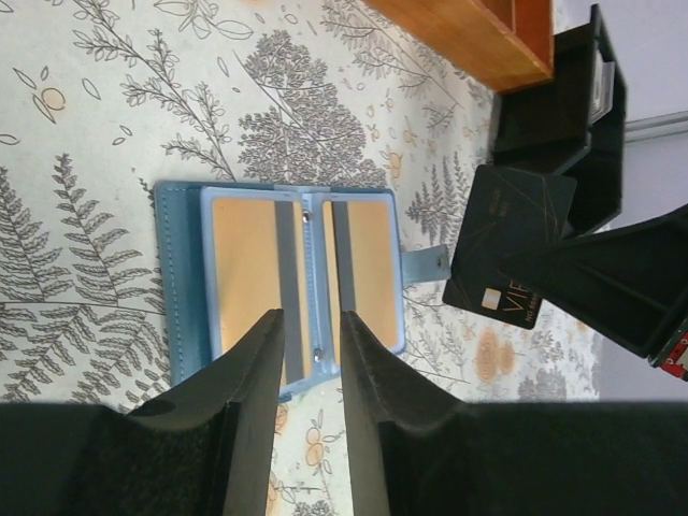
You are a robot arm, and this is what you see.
### gripper pushed 2 in where it points... still short of the card at (517, 206)? Yes or no?
yes

### Is the card at (517, 206) on the left or right of the gripper as seen in the photo? Tell me briefly.
Right for the card at (517, 206).

